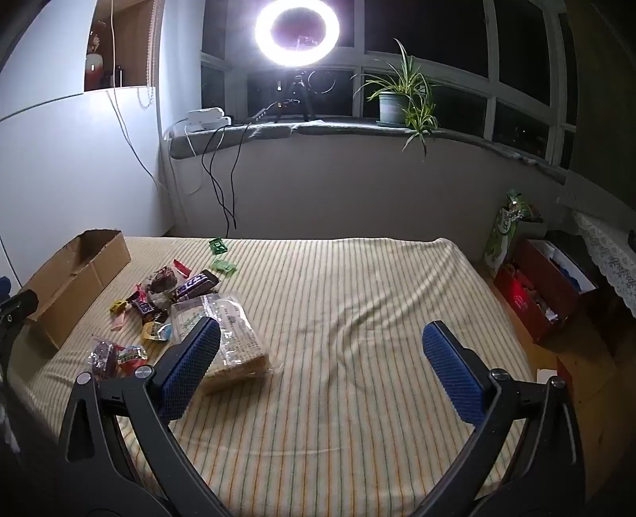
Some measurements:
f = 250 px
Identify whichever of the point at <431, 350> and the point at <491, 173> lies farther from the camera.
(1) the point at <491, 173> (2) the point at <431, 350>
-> 1
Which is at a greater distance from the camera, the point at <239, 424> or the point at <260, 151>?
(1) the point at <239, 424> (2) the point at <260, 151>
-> 2
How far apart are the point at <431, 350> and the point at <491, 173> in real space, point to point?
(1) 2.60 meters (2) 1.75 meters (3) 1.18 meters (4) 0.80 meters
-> 4
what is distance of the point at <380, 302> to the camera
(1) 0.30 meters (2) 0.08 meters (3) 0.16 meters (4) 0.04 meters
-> 1
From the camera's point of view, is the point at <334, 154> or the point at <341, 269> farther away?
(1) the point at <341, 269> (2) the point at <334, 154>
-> 2
